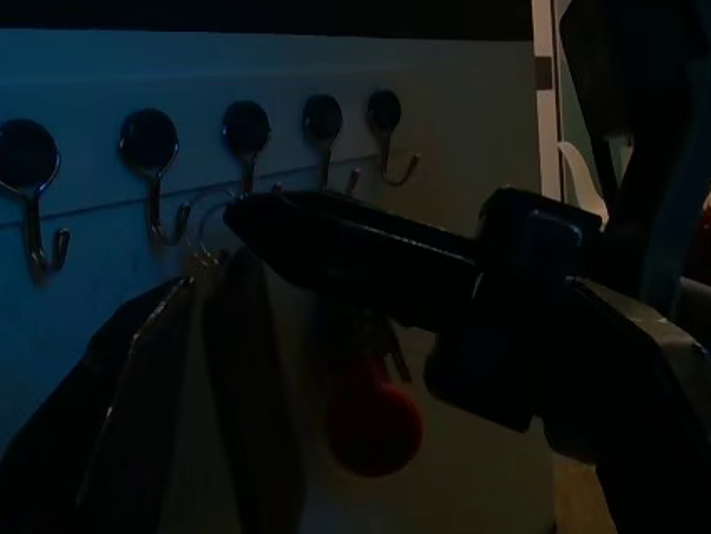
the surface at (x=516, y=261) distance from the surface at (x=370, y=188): 0.126m
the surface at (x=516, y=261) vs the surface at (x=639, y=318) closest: the surface at (x=639, y=318)
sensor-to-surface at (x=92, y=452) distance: 0.070m
